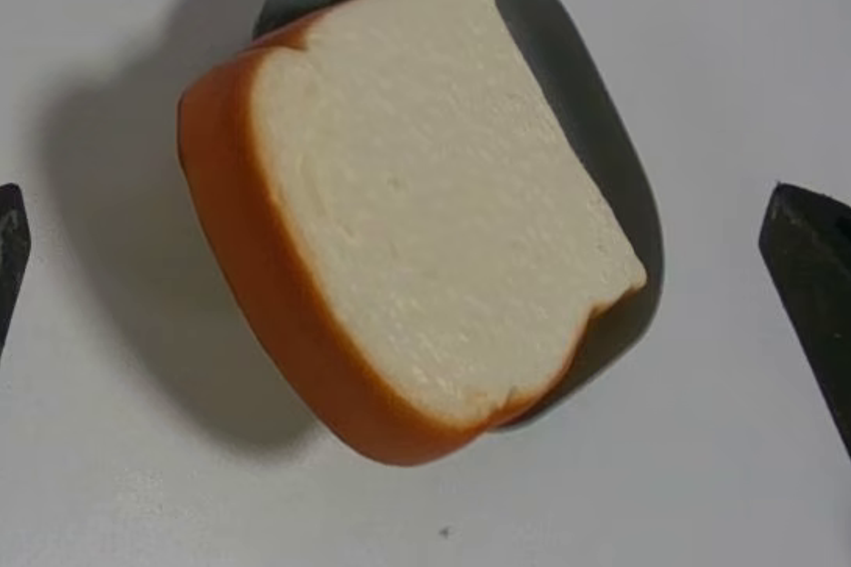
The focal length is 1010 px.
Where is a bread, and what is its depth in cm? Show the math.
Location: (413, 233)
Edge pixels: (297, 22), (513, 419)
Size in the image = √((513 - 297)² + (419 - 22)²) = 452 px
True size ≈ 9.7 cm
Distance from the camera = focal length × true size / size in the image = 1010 × 9.7 / 452 = 21.7 cm
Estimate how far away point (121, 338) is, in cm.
22.1
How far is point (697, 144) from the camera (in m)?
0.38
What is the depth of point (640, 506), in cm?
30.2
